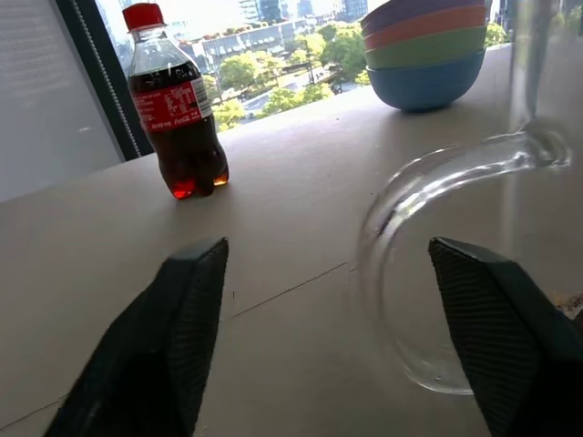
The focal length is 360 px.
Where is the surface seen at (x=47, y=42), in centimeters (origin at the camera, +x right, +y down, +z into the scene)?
(-49.6, -36.1, 71.7)

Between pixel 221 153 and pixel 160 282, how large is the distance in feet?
0.844

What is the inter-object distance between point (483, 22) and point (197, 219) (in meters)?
0.308

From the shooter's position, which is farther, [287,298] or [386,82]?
[386,82]

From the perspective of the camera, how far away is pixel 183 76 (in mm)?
281

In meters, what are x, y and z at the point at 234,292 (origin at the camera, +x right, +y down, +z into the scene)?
(-0.029, 0.036, 0.181)

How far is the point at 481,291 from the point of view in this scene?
75mm

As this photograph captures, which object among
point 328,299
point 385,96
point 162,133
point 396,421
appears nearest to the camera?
point 396,421

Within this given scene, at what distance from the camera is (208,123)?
29.7 centimetres

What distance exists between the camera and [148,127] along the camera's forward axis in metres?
0.291

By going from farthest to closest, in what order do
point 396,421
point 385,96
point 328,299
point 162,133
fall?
1. point 385,96
2. point 162,133
3. point 328,299
4. point 396,421

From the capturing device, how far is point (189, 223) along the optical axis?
0.951ft

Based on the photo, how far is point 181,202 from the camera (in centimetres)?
32.9

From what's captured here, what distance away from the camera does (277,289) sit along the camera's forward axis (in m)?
0.174

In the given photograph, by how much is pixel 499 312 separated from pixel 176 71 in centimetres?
28.1

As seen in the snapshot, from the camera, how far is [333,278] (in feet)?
0.559

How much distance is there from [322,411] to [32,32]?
89.7 cm

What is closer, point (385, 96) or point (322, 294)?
point (322, 294)

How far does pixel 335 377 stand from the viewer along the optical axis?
0.121 metres

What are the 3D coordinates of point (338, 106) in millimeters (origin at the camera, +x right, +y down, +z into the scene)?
(66, -164, 519)

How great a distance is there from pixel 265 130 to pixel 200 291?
18.83 inches

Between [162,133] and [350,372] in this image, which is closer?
[350,372]

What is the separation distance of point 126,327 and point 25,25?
2.925 feet
